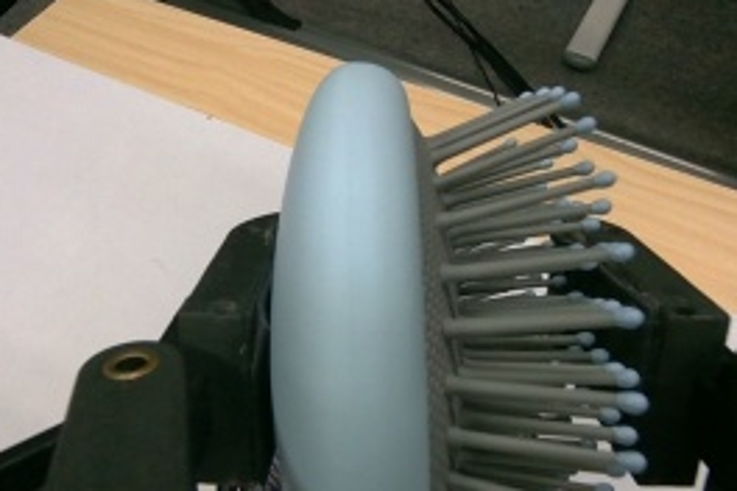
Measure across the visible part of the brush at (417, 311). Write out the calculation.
True span ≈ 4.6 cm
Edge pixels: (272, 311), (637, 311)
Span in pixels = 637 − 272 = 365 px
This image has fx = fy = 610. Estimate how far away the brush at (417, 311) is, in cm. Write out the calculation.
Distance = focal length × true span / span in pixels = 610 × 4.6 / 365 = 7.7 cm
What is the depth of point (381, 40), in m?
1.389
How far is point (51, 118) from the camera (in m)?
0.378
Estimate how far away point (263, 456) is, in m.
0.077
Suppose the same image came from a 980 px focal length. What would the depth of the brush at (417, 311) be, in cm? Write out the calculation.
Distance = focal length × true span / span in pixels = 980 × 4.6 / 365 = 12.4 cm
